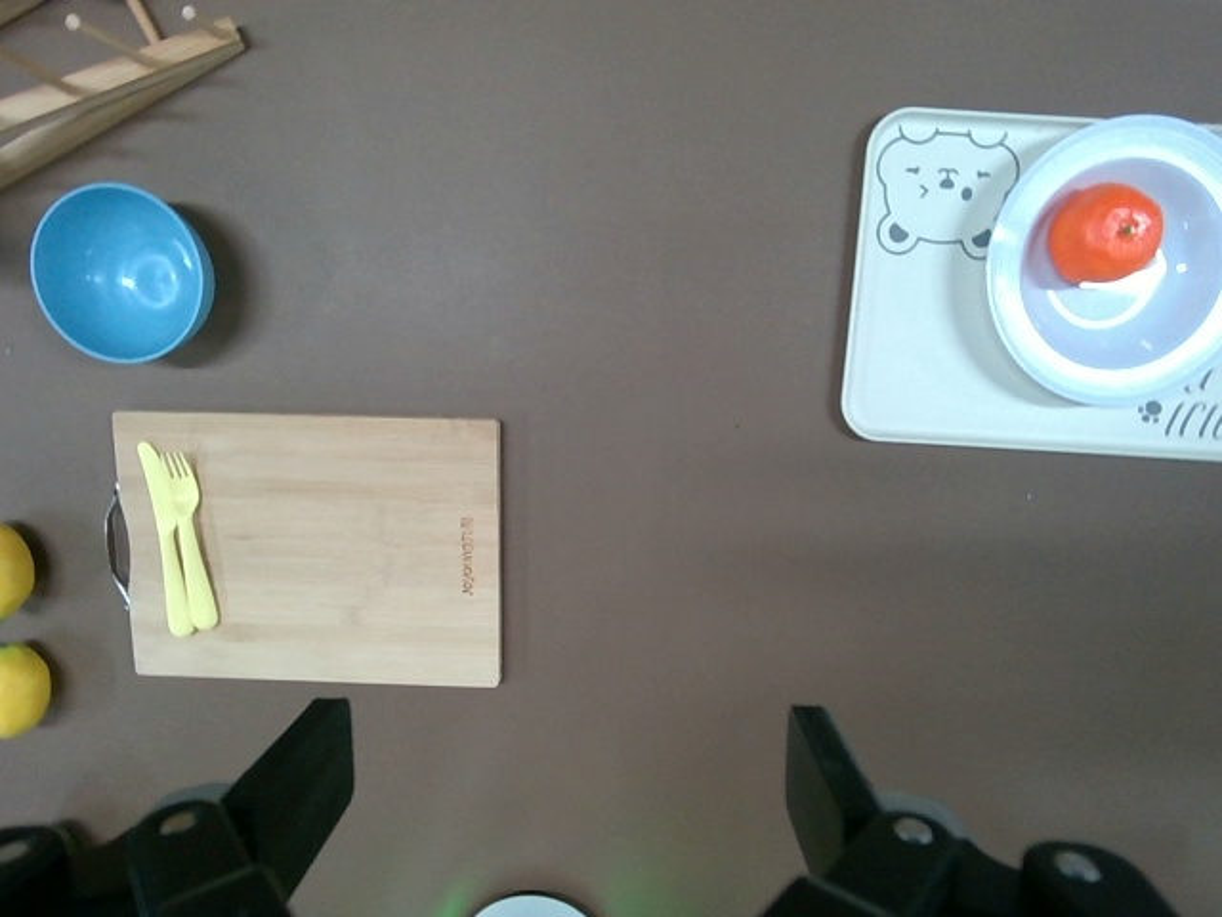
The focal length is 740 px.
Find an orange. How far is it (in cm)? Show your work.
Location: (1106, 234)
Opposite edges: (1101, 184), (1107, 281)
Size in the image = √((1107 − 1101)² + (281 − 184)²) = 97 px
Real size ≈ 7.3 cm
Depth = focal length × real size / size in the image = 740 × 7.3 / 97 = 55.7 cm
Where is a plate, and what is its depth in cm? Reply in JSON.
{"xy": [1146, 363], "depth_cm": 61.0}
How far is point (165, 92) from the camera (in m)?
0.585
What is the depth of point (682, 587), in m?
0.655
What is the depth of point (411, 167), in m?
0.600
